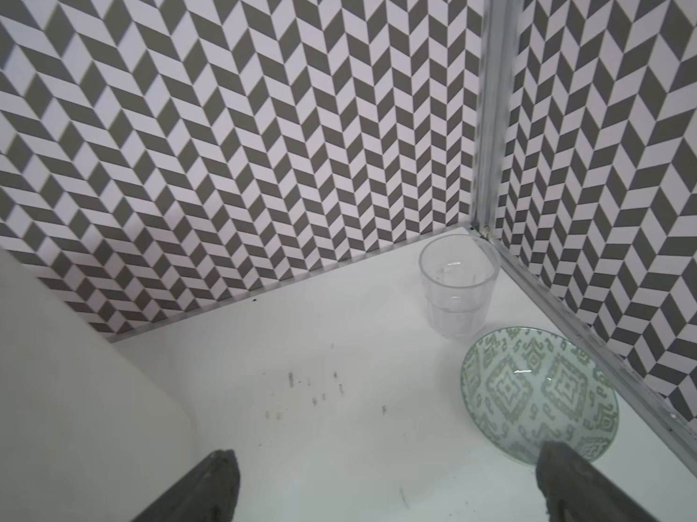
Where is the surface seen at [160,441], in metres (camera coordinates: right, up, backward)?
(-0.152, -0.137, -0.251)

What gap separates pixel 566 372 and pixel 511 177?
10.80 inches

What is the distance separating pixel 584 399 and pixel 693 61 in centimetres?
25.2

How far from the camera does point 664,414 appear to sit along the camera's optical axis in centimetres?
28.5

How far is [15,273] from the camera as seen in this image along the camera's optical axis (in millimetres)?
190

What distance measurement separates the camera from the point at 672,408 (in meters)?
0.288

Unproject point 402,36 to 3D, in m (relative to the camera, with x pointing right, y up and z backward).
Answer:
(0.065, 0.247, -0.380)

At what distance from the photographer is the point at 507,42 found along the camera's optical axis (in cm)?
38.9

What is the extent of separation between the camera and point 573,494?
0.230 ft

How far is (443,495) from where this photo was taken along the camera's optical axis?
251 mm

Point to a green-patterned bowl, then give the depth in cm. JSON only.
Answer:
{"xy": [537, 393], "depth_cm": 28.6}

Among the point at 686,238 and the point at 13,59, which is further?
the point at 13,59

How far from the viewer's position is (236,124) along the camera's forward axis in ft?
1.254

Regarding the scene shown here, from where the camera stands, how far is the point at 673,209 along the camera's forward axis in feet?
0.854

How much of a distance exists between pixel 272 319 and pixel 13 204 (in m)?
0.309

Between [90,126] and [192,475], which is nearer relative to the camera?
[192,475]

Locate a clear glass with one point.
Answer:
(457, 282)

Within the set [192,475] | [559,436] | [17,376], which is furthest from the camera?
[559,436]

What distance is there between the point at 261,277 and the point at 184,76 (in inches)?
10.20
